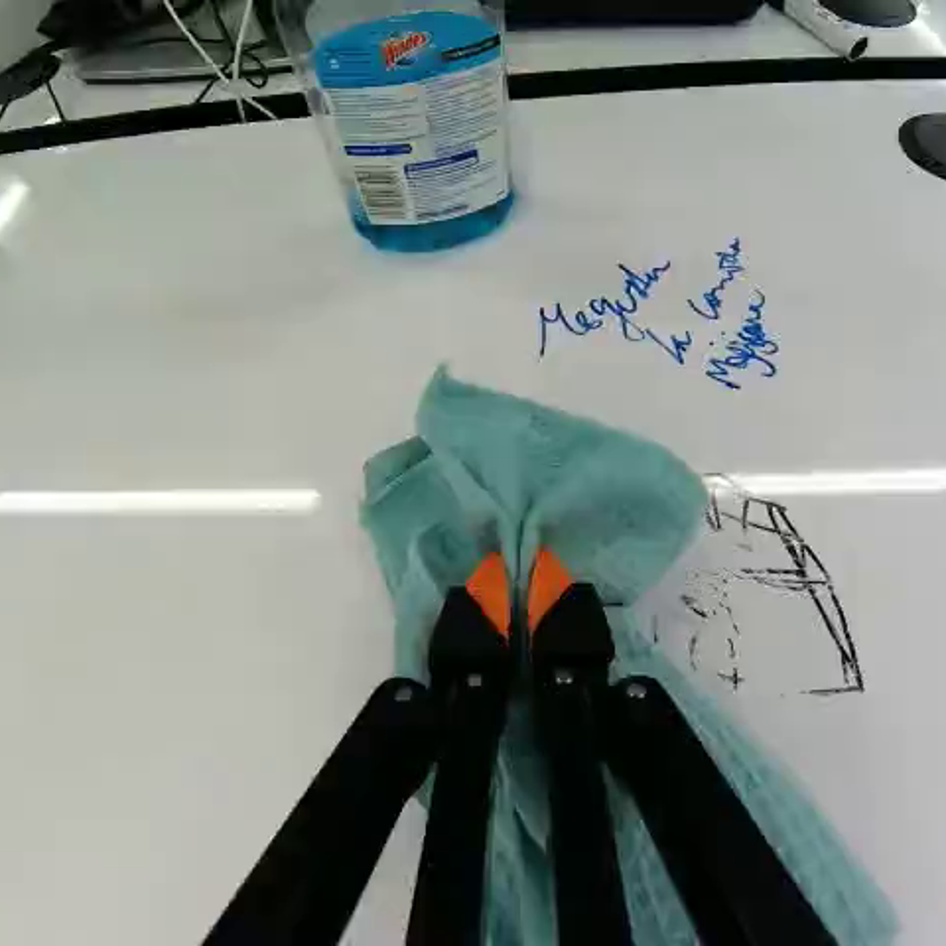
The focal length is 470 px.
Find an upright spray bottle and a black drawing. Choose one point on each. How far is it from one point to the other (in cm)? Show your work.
Upright spray bottle: pixel (418, 138), depth ≈ 25.4 cm
Black drawing: pixel (830, 621), depth ≈ 21.1 cm
Gap across the image ≈ 31.7 cm
Depth gap = 25.4 - 21.1 = 4.3 cm
Straight-line distance = √(gap across the image² + depth gap²) = √(31.7² + 4.3²) = 32.0 cm
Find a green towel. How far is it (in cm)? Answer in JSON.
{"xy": [558, 473], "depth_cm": 18.0}
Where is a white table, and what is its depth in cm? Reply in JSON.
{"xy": [162, 357], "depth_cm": 28.9}
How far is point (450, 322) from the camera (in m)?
0.292
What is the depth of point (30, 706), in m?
0.209
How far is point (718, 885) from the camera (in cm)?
8.5
